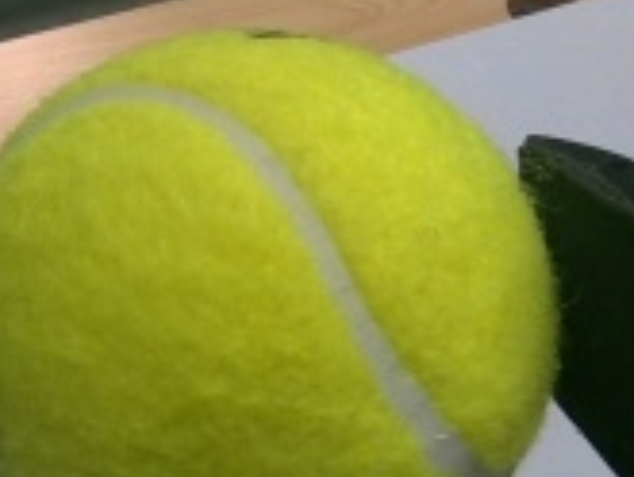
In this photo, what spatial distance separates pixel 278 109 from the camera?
8.6cm

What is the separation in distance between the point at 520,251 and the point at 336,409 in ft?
0.096

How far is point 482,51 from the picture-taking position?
429 mm

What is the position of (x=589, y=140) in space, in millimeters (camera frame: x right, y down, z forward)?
(120, -44, 401)

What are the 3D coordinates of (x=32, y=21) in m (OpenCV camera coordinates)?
(-0.487, -0.373, 1.377)

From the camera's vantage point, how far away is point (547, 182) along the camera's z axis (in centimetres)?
10.9

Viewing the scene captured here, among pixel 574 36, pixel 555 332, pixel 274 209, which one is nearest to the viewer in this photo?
pixel 274 209

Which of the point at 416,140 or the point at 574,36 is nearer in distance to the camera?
the point at 416,140

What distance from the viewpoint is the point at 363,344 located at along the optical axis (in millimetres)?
79

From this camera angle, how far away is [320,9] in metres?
0.467

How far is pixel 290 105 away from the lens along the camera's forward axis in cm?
8.6

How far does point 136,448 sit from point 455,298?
34mm

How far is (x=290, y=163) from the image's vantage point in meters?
0.082

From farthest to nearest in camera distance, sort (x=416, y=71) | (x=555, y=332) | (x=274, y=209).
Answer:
(x=416, y=71)
(x=555, y=332)
(x=274, y=209)

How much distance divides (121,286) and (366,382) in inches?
0.98

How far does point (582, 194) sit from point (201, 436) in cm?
5.4

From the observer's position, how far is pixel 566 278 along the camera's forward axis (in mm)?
106

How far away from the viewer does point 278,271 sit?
0.077 m

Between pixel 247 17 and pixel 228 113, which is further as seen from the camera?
pixel 247 17

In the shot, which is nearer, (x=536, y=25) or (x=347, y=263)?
(x=347, y=263)

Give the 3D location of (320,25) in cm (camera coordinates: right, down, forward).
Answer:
(0.0, -11.5, 45.9)

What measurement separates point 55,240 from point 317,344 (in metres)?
0.028
